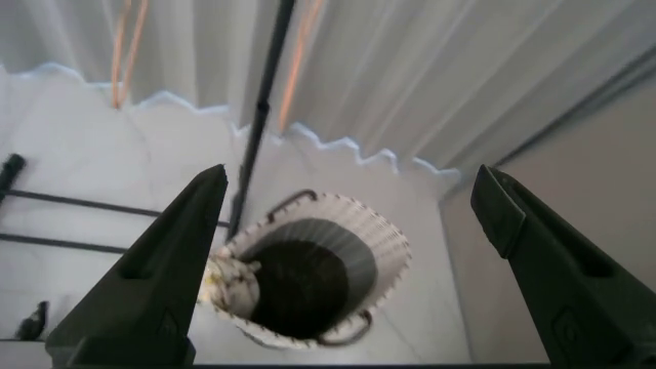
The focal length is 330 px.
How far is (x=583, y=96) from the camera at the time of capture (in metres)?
1.200

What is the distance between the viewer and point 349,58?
3.749 ft

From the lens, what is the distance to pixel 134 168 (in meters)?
1.200

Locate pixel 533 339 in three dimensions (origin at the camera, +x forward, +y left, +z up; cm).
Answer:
(106.1, -67.9, -50.8)

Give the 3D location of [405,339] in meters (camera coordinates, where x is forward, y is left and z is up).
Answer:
(1.219, -0.299, -0.578)

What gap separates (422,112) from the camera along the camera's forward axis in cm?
136.5

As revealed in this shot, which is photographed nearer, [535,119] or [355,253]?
[355,253]

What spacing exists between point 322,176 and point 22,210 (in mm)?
1039

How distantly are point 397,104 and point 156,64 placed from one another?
3.061 feet

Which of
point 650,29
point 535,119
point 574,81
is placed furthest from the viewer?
point 535,119

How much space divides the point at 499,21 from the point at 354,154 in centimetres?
78.3

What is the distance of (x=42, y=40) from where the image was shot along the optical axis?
1.179 meters

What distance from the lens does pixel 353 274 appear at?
1.081 meters

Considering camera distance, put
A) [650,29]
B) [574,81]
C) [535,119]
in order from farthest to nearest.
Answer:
[535,119] → [574,81] → [650,29]

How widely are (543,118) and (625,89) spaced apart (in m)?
0.330

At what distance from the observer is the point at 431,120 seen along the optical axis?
4.600 feet

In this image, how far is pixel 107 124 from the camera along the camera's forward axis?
1244 millimetres

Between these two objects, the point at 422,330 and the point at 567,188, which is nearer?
the point at 567,188

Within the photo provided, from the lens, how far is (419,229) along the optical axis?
148.9 centimetres

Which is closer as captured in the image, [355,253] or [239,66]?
[355,253]

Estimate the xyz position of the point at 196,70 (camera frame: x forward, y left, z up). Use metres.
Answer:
(1.211, 0.472, 0.417)

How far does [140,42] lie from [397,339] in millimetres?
1394

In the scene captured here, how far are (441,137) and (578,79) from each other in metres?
0.538
